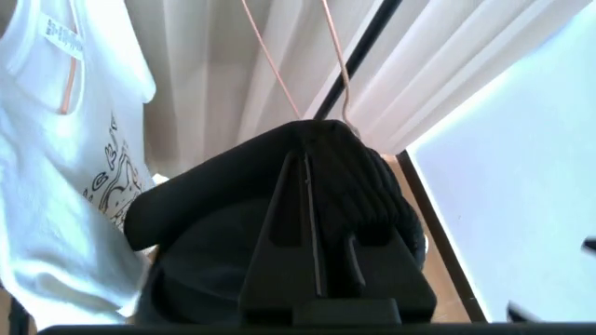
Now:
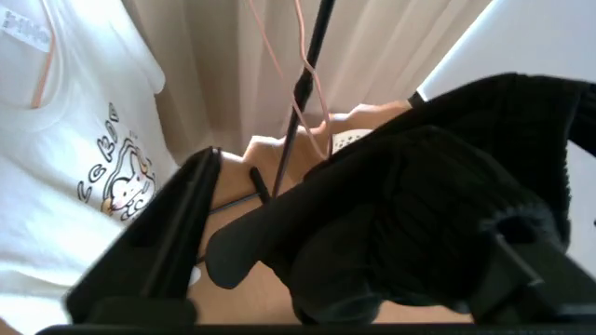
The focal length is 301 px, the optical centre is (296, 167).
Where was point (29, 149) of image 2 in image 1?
[45, 150]
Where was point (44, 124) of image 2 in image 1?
[64, 128]
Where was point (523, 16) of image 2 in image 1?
[512, 109]
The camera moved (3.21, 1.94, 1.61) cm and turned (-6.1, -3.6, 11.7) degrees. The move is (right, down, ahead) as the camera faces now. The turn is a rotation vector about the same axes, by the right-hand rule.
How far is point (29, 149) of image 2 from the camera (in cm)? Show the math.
Match in image 1: (45, 150)
Lens distortion: small
Without the rotation = (45, 150) rotated by (6.1, 3.6, -11.7) degrees = (73, 167)
Parallax in x = 73 - 29 = 44 px
Pixels from centre = 73 - 296 = -223 px
Depth = (focal length × move right - pixels from centre × move ahead) / parallax = (301 × 3.21 - (-223) × 1.61) / 44 = (966.21 - (-359.03)) / 44 = 1325.24 / 44 = 30.1 cm
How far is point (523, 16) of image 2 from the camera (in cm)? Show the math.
Match in image 1: (512, 109)
Lens distortion: small
Without the rotation = (512, 109) rotated by (6.1, 3.6, -11.7) degrees = (529, 22)
Parallax in x = 529 - 523 = 6 px, too small to triangulate
Depth ≈ 103.6 cm
